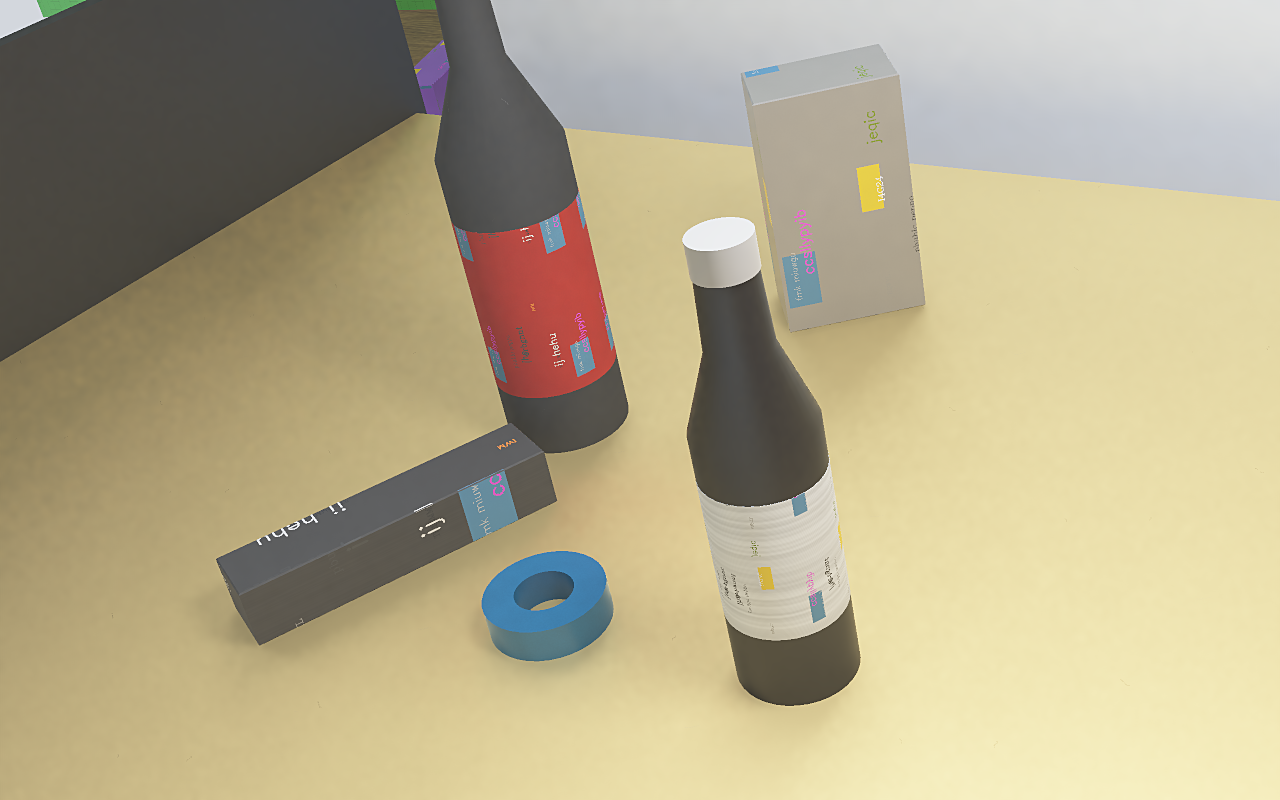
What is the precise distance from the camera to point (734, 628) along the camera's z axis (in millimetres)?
743

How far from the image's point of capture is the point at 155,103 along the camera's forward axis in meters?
1.314

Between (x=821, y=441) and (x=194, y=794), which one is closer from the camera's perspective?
(x=821, y=441)

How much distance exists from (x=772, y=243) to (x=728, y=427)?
38.4 centimetres

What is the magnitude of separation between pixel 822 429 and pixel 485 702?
228 millimetres

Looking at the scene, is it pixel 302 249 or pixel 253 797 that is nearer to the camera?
pixel 253 797

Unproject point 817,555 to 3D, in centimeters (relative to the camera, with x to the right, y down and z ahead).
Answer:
(7.8, 6.9, 71.1)

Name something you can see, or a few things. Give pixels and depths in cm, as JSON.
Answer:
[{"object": "box", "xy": [386, 532], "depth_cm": 88.1}]

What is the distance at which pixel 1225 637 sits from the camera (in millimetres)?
732

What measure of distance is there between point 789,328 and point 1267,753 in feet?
1.487

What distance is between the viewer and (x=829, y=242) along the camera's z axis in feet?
3.329

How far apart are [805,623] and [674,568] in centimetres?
14.4

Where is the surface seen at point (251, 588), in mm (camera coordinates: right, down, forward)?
(-206, 100, 853)

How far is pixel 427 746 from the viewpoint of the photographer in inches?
30.47

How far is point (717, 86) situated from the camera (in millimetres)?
1444

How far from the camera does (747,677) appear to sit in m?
0.755

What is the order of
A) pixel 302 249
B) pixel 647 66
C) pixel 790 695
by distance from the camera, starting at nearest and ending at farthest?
1. pixel 790 695
2. pixel 302 249
3. pixel 647 66

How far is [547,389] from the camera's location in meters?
0.952
